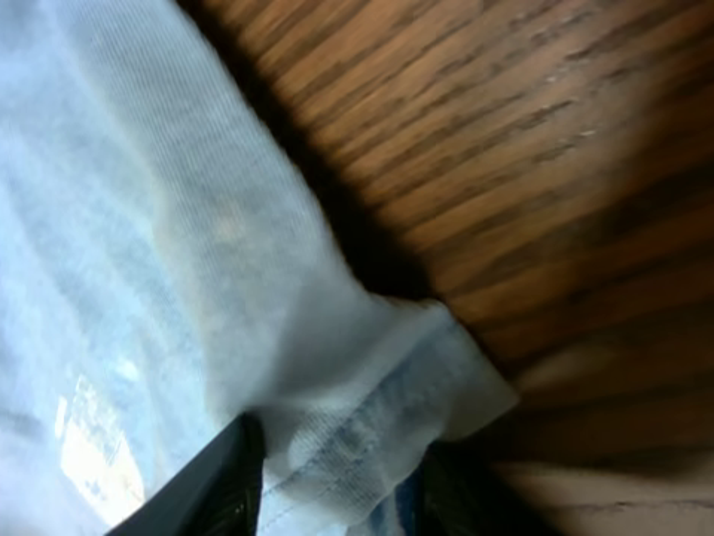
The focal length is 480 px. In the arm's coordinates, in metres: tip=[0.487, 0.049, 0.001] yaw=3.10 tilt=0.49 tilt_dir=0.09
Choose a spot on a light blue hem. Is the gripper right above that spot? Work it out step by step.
Light blue hem: pixel (356, 431)
Where the gripper would land: (335, 443)
Error right in the image: about 0.005 m
Error up in the image: about 0.006 m
Image right, in the arm's axes = (cos(yaw), sin(yaw)) = (cos(3.10), sin(3.10)) = (-0.999, 0.042)
Image up, in the arm's axes = (-sin(yaw), cos(yaw)) = (-0.042, -0.999)
Move = error right * image right + error up * image up = 0.005 * (-0.999, 0.042) + 0.006 * (-0.042, -0.999) = (-0.005, -0.006) m
Target = tip + move = (0.487, 0.049) + (-0.005, -0.006) = (0.482, 0.043) m
Length of the move = sqrt((-0.005)^2 + (-0.006)^2) = 0.008 m
Lined up (within 0.02 m)? 0.008 < 0.02, so yes
